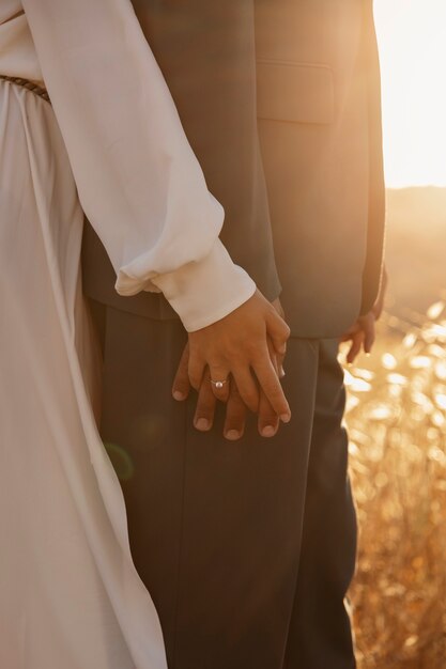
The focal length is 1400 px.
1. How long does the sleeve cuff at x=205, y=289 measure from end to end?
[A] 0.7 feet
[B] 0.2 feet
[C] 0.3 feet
C
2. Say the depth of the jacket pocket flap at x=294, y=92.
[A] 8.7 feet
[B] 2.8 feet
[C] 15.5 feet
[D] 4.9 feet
D
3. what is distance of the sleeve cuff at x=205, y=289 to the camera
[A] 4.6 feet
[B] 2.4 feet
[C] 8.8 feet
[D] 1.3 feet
A
